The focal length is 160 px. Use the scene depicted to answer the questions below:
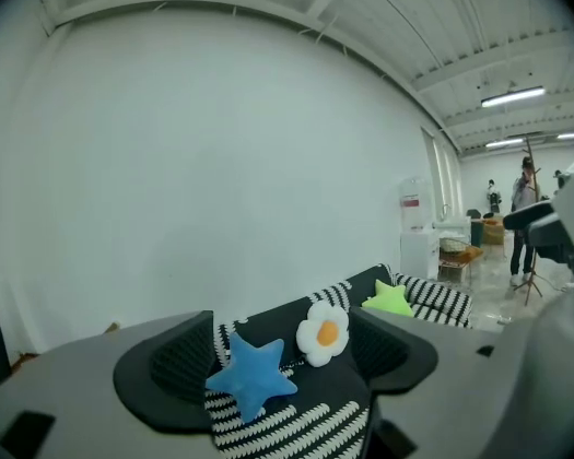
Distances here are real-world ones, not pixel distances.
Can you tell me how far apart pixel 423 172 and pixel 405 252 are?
51.21 inches

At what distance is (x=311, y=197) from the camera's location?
928 millimetres

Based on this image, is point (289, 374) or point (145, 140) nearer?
point (145, 140)

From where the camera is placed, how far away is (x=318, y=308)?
78.8 centimetres

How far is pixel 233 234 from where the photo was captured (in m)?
0.729

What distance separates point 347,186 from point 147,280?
122.9cm

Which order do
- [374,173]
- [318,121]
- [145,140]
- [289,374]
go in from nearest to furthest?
[145,140] → [289,374] → [318,121] → [374,173]

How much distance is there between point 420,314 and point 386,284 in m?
0.305

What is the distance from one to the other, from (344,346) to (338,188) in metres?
0.937

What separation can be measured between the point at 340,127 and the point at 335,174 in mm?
398

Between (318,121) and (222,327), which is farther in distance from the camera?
(318,121)

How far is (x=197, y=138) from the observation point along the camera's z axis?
653mm

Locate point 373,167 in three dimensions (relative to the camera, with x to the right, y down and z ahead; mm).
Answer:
(706, -507, 1223)

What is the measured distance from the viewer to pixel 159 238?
583 mm

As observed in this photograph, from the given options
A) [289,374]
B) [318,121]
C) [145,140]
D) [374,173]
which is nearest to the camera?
[145,140]

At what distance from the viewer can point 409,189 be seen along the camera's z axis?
129.0cm

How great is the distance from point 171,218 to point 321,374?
972 mm

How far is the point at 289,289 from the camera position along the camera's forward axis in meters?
0.854

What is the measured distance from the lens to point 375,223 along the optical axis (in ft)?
3.966

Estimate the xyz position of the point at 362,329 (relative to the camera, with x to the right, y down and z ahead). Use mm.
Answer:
(36, 48, 68)

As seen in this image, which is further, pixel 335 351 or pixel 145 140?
pixel 335 351

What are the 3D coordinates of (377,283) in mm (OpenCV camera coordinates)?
(640, 380, 1049)

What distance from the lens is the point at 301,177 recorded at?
90.1cm
